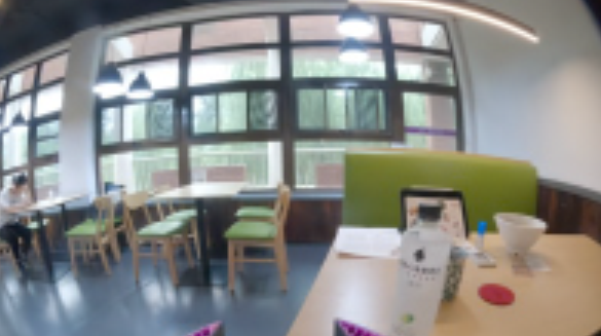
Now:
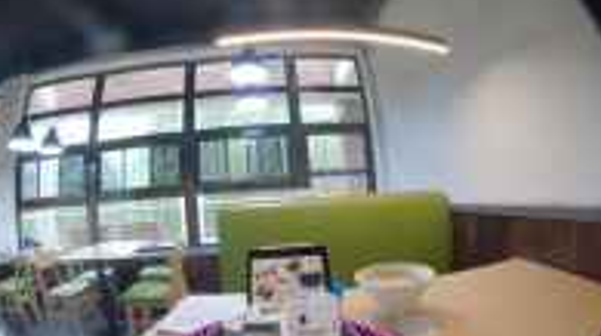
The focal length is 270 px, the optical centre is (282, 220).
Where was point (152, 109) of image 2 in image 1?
[246, 56]
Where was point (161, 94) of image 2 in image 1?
[255, 42]
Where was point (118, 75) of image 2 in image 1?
[207, 24]
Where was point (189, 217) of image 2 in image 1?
[285, 162]
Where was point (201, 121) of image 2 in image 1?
[298, 70]
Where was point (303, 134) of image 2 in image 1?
[399, 90]
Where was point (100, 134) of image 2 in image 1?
[190, 79]
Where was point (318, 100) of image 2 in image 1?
[410, 59]
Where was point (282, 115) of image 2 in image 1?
[378, 70]
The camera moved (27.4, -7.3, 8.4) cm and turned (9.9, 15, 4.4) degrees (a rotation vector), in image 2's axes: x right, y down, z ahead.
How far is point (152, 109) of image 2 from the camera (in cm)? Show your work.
Match in image 1: (246, 56)
Lens distortion: too large to triangulate
Estimated depth ≈ 291.6 cm
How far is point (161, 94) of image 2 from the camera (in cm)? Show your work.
Match in image 1: (255, 42)
Lens distortion: too large to triangulate
Estimated depth ≈ 293.6 cm
